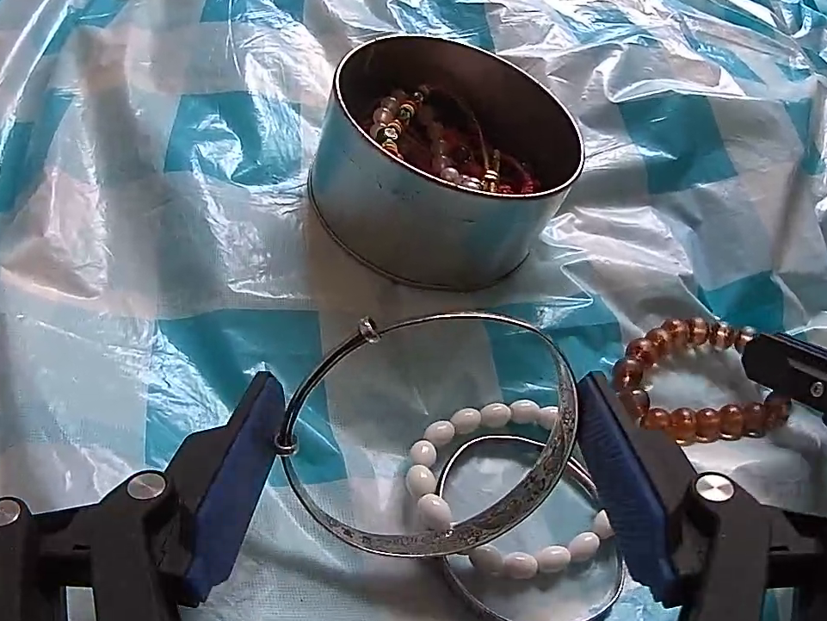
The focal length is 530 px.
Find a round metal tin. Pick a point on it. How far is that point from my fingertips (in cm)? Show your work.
Where the fingertips would meet: at (424, 384), depth ≈ 13.1 cm
Round metal tin: at (429, 226), depth ≈ 17.3 cm
Forward = object depth - fingertip depth = 17.3 - 13.1 = 4.2 cm
Right of the fingertips ≈ 0.2 cm
Down from the fingertips ≈ -4.1 cm
Total distance = √(forward² + right² + down²) = √(4.2² + 0.2² + (-4.1)²) = 5.9 cm
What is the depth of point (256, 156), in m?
0.205
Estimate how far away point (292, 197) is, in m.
0.198
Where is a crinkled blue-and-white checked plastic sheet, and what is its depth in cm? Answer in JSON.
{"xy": [84, 166], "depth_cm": 17.5}
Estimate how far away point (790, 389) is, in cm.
15.4
